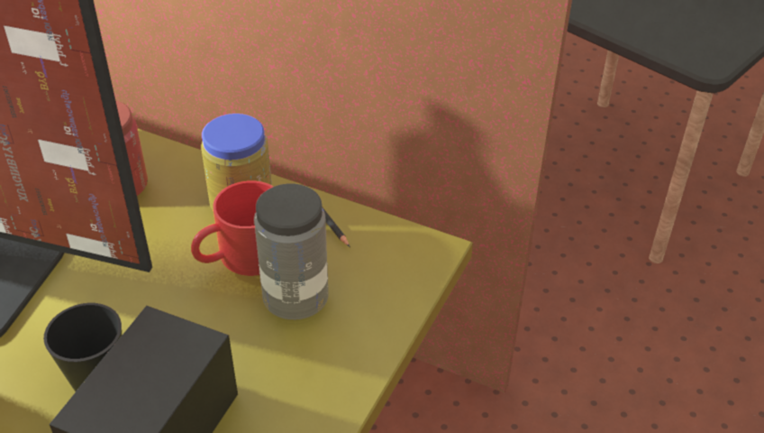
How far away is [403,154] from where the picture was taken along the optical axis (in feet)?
4.871

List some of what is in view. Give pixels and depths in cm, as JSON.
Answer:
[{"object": "jar", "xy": [234, 152], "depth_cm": 111.5}]

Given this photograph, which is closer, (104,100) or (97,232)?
(104,100)

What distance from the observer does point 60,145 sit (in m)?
0.909

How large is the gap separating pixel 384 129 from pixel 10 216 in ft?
2.042

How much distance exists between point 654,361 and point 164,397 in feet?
3.843

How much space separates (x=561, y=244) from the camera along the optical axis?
2028 millimetres

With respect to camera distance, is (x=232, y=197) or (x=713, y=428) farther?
(x=713, y=428)

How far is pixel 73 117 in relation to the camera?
0.878m

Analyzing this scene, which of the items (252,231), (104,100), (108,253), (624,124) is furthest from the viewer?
(624,124)

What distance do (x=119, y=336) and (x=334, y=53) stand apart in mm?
613

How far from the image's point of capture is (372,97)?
1.439 m

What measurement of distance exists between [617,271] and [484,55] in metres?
0.824

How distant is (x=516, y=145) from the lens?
54.04 inches

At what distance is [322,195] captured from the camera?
1.229 m

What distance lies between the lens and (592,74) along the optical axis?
2.484 meters

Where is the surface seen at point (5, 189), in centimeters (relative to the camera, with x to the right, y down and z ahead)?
(-38.4, -2.7, 97.8)

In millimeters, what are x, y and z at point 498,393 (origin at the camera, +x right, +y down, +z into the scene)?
(212, 322, 1745)
